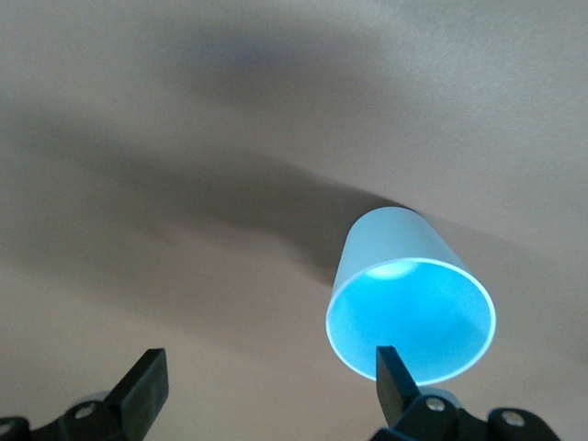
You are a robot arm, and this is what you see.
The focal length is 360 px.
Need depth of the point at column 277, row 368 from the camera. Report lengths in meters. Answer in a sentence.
The point at column 277, row 368 appears at a camera distance of 0.305 meters.
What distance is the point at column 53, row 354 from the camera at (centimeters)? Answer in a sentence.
The distance from the camera to the point at column 53, row 354 is 33.0 centimeters.
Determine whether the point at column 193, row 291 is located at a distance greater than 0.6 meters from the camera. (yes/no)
no
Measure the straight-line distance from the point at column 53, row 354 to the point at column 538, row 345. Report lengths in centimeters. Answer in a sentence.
A string stretched from the point at column 53, row 354 to the point at column 538, row 345 would measure 41.5 centimeters.
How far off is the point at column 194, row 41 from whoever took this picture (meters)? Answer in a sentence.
Relative to the camera, the point at column 194, row 41 sits at a depth of 0.200 meters.
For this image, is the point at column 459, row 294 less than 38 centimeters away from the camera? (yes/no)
yes
